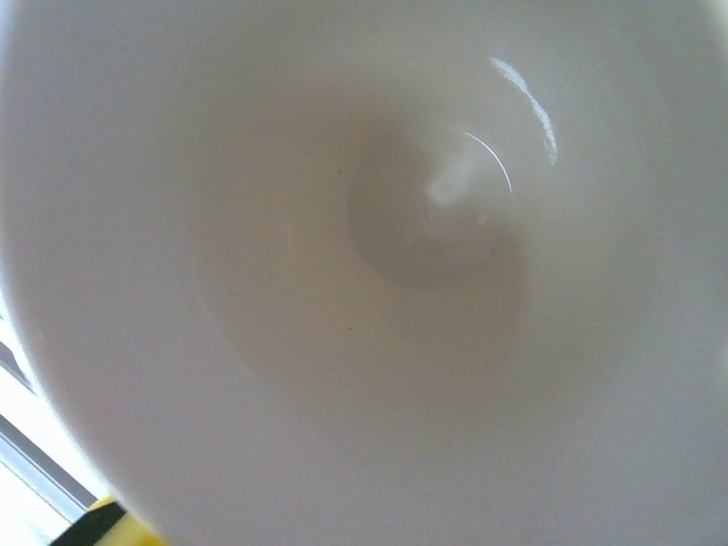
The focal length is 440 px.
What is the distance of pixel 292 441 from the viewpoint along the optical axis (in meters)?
0.052
